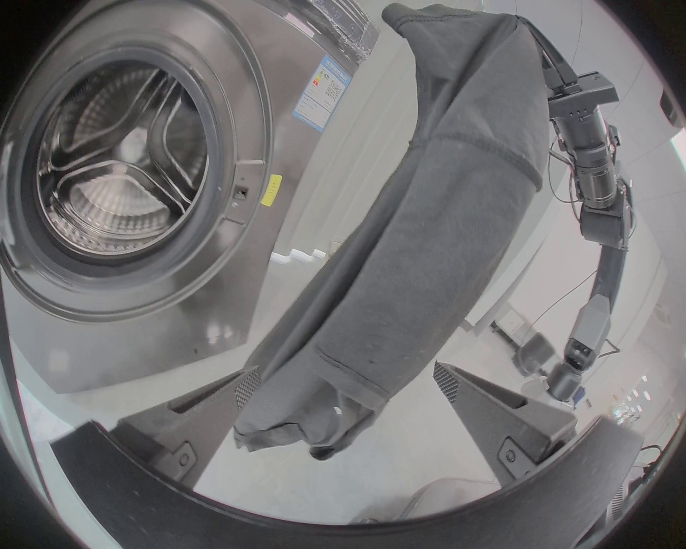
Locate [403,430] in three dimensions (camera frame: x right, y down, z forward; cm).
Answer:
(21.3, 54.2, 50.7)

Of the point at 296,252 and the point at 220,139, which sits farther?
the point at 296,252

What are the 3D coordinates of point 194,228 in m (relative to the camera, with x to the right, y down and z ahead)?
(-0.220, -0.068, 0.226)

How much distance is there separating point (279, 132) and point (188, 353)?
0.503 metres

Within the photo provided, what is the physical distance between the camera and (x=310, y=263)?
118.8 cm

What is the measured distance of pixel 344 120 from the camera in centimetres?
70.7

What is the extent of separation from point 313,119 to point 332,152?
2.126 ft

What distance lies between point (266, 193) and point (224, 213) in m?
0.073

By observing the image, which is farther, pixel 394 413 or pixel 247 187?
pixel 394 413

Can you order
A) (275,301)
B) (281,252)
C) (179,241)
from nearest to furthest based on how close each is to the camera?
(179,241)
(275,301)
(281,252)

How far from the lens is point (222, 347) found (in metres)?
0.435

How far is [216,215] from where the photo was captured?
0.796 ft

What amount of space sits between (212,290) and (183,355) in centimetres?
21.2

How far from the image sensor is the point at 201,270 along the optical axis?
0.275 metres

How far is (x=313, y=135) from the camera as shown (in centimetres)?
25.7

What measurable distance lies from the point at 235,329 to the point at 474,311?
69.62 inches

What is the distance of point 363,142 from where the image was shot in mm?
873

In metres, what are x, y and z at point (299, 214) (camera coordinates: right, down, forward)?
(-0.223, -0.313, 0.931)

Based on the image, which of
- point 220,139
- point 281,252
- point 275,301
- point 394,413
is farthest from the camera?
point 281,252

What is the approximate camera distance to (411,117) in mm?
966

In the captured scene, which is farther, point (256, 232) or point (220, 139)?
point (256, 232)

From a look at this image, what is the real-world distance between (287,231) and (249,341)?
621mm

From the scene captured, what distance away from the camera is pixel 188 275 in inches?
10.26
